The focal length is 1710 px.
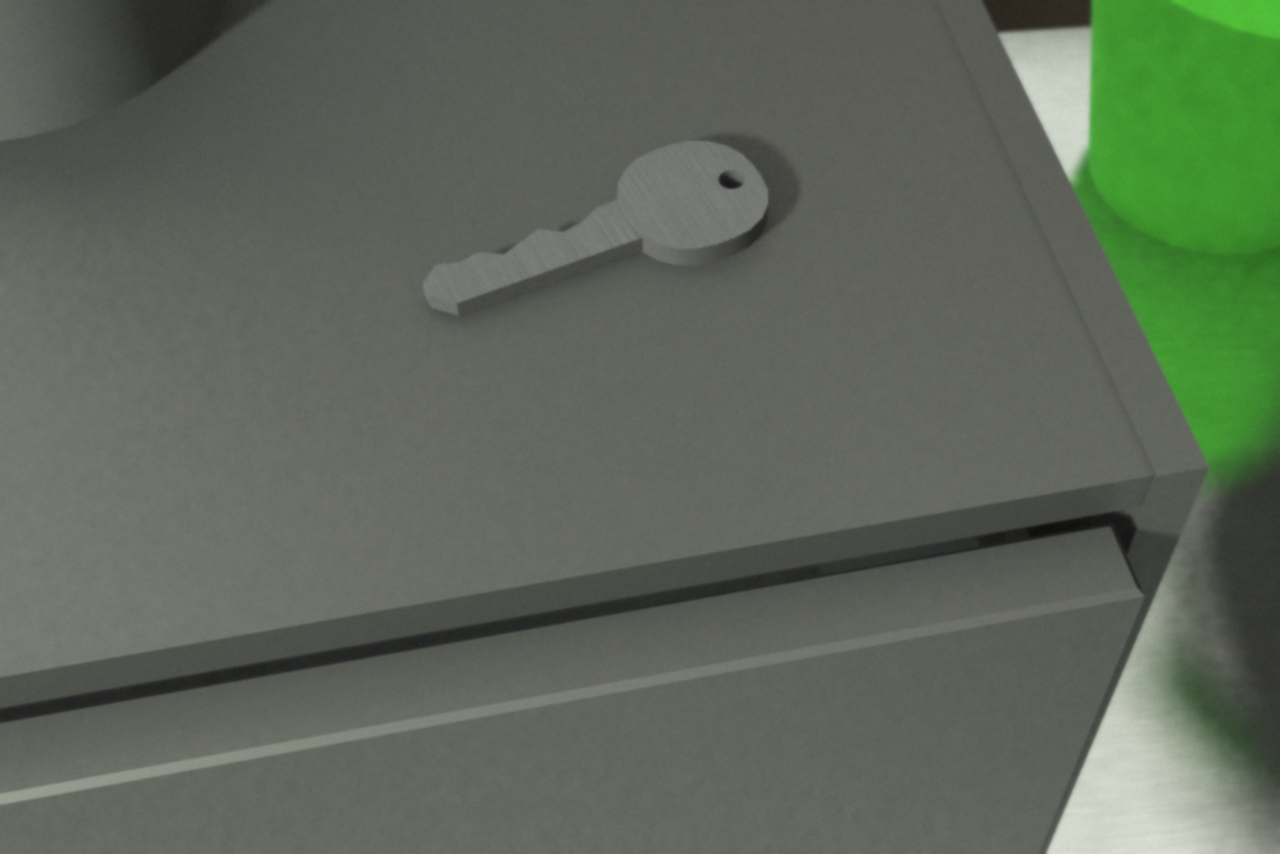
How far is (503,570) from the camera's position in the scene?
8.68 inches

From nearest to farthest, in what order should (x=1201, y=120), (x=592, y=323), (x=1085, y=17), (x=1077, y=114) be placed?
(x=592, y=323) → (x=1201, y=120) → (x=1077, y=114) → (x=1085, y=17)

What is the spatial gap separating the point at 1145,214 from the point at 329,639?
53.4 centimetres

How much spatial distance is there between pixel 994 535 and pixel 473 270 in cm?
9.1

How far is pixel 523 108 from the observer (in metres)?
0.273

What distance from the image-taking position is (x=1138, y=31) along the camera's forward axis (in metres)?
0.612

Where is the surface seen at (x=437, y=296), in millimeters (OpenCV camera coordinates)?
(-29, -19, 245)

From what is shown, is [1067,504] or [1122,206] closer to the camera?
[1067,504]

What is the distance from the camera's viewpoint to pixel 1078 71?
751 mm

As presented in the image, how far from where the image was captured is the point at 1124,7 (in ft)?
2.011

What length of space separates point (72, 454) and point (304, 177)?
2.31 inches

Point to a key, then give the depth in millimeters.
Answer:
(646, 217), 253 millimeters

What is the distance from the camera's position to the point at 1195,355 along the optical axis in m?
0.653

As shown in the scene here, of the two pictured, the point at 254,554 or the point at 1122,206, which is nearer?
the point at 254,554

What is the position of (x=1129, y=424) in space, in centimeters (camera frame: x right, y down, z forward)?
(6.7, 0.0, 23.3)

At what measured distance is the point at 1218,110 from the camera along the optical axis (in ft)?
2.011

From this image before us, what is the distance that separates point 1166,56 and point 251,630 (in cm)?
48.4

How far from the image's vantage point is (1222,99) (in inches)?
23.92
